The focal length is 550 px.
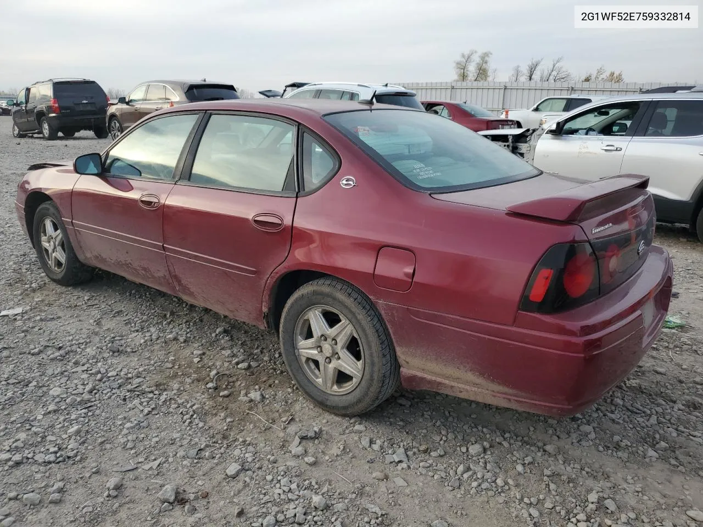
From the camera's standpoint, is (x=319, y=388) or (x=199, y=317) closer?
(x=319, y=388)

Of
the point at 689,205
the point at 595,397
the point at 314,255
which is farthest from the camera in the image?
the point at 689,205

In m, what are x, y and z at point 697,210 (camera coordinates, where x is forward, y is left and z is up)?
(6.00, -3.77, 0.58)

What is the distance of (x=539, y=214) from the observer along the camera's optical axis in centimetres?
212

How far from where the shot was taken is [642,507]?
2.21m

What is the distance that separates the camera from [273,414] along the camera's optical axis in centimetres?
286

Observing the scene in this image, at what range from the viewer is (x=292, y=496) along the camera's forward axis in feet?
7.52

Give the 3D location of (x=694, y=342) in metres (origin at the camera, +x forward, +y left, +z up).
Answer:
(3.61, -2.25, -0.52)

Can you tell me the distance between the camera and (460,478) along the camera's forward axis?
2402 millimetres

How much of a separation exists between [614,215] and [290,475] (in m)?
1.78

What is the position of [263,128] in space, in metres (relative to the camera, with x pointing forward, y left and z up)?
(3.12, 0.50, 0.76)

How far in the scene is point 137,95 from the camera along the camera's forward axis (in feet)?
45.4

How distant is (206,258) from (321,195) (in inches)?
35.7

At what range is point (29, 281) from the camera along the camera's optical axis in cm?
475

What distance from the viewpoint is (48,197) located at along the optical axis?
4.53m

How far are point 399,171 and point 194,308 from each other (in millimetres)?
2253

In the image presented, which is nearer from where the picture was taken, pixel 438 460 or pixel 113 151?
pixel 438 460

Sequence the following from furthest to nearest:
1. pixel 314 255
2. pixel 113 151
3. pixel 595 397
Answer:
pixel 113 151 → pixel 314 255 → pixel 595 397

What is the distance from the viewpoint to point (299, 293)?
2.78 metres

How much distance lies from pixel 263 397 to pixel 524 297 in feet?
5.19

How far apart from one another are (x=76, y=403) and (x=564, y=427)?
2.54 meters

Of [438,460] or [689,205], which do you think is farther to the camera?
[689,205]

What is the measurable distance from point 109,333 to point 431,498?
2529mm
